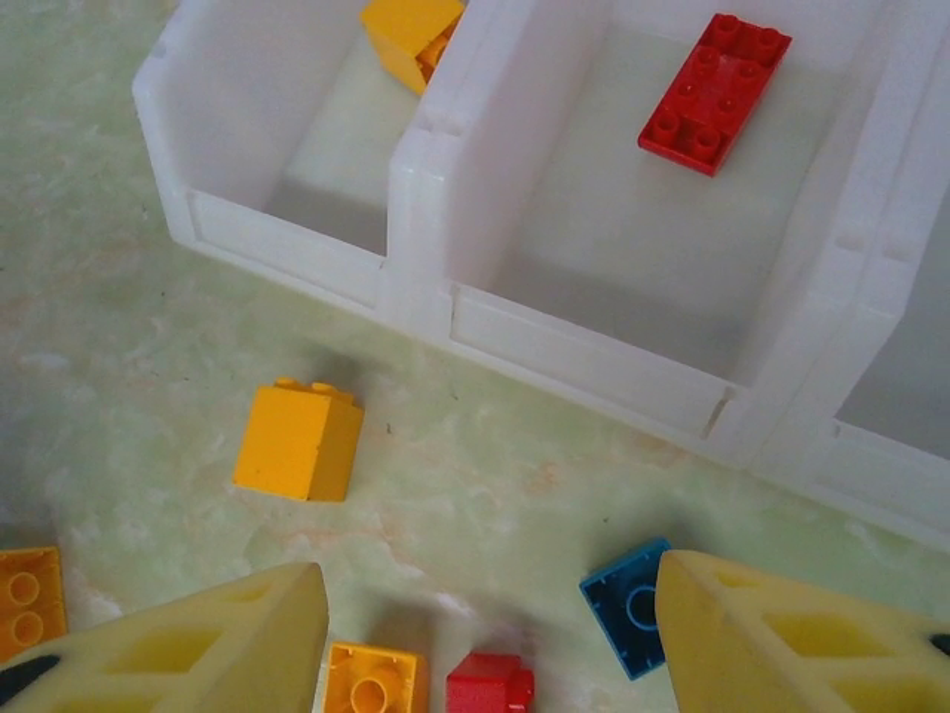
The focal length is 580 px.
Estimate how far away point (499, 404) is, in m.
0.230
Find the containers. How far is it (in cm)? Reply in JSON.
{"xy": [446, 282], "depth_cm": 19.4}
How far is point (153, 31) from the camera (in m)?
0.326
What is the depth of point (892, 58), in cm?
15.1
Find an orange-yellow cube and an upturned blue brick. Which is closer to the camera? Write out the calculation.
Orange-yellow cube: at (300, 441), depth ≈ 21.0 cm
Upturned blue brick: at (631, 603), depth ≈ 18.4 cm
Compare the depths: 18.4 < 21.0
Answer: upturned blue brick
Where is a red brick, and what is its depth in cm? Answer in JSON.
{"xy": [492, 688], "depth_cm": 17.6}
